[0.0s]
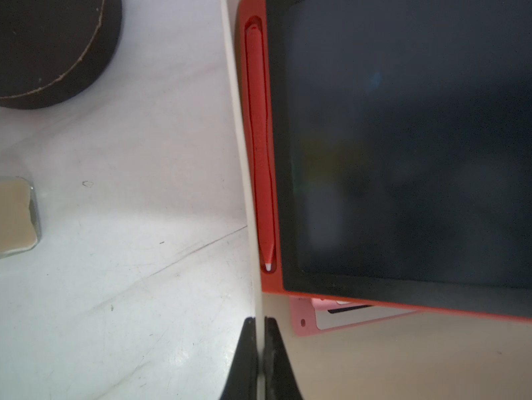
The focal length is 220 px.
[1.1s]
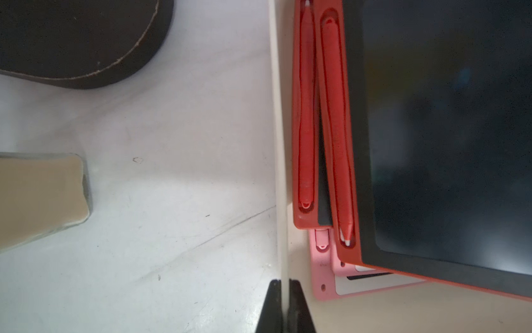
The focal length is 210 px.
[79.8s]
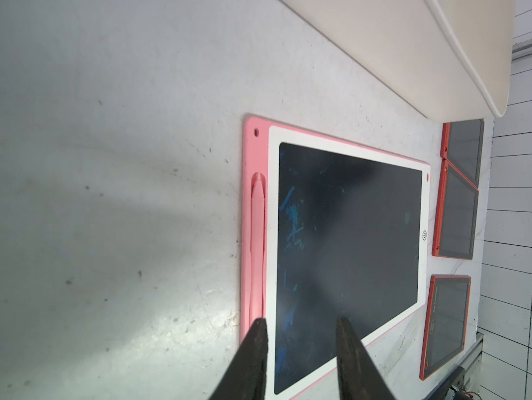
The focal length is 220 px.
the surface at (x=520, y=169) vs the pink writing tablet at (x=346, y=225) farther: surface at (x=520, y=169)
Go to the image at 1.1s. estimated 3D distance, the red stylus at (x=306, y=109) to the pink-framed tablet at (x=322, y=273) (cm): 10.5
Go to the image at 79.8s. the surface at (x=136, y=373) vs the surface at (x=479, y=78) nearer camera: surface at (x=136, y=373)
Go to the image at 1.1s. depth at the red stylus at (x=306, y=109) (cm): 12.5
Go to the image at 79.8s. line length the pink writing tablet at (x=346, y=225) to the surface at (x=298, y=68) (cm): 12.6
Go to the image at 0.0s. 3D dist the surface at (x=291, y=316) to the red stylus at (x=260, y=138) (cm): 11.1
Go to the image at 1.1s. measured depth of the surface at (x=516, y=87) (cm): 7.6
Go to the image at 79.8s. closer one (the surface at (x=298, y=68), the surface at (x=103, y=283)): surface at (x=103, y=283)
